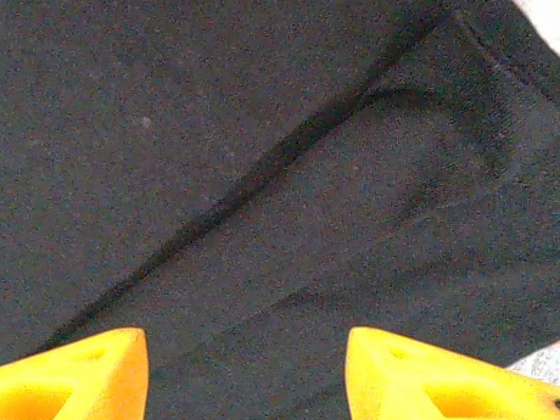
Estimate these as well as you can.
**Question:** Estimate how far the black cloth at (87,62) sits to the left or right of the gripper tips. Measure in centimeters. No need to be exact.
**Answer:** For the black cloth at (87,62): 5 centimeters to the left.

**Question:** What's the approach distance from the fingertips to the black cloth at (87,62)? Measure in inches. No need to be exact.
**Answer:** 4 inches from the fingertips.

